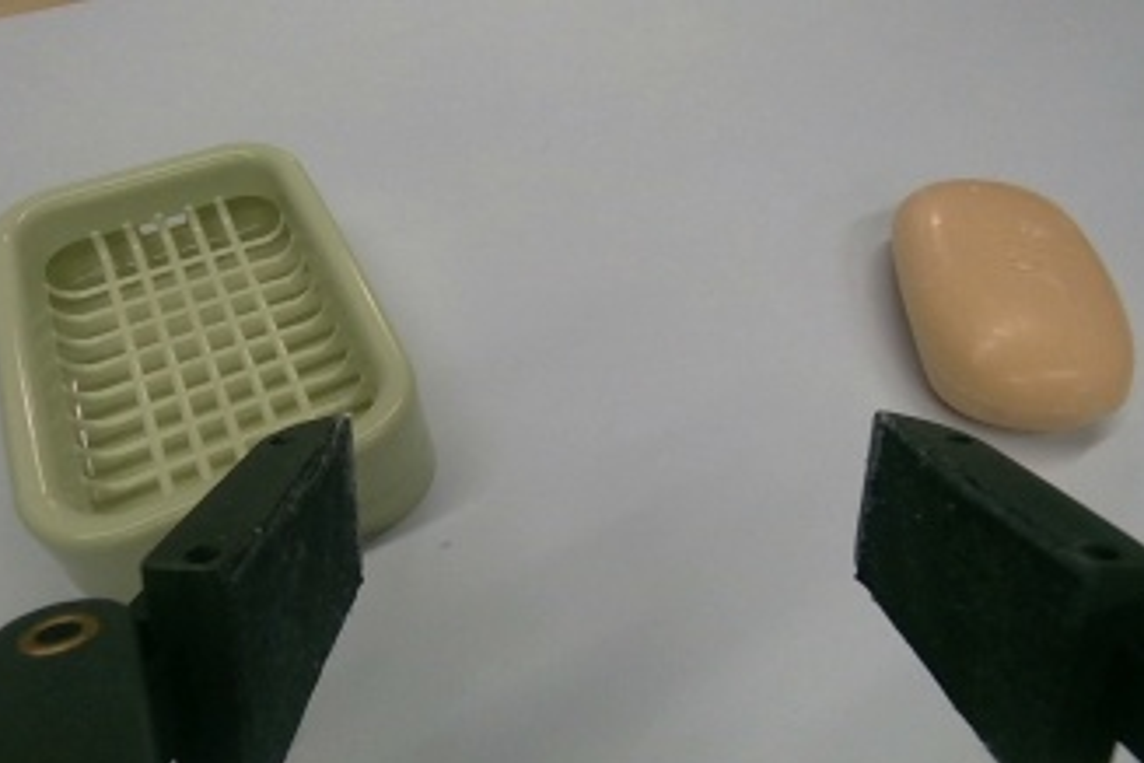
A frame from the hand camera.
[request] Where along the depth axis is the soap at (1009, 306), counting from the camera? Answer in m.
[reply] 0.198 metres
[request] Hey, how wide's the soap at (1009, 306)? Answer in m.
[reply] 0.056 metres
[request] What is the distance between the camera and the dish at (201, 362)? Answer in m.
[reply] 0.192 metres
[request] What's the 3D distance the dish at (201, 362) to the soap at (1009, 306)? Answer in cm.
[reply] 21.0 centimetres
